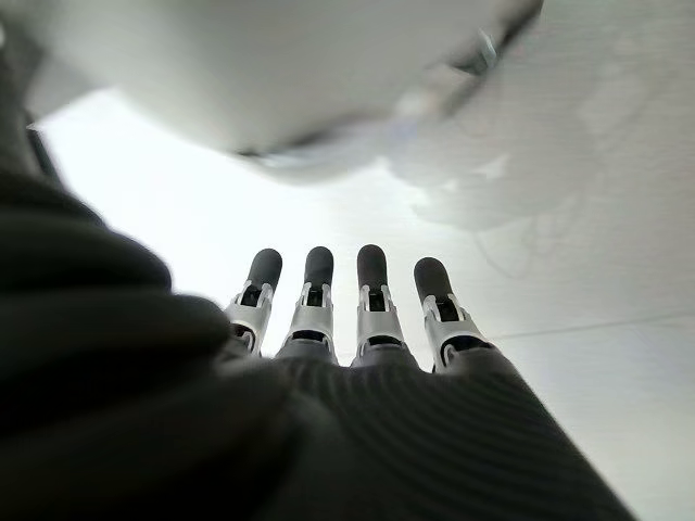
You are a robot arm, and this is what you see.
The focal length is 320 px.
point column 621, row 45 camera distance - 238 mm
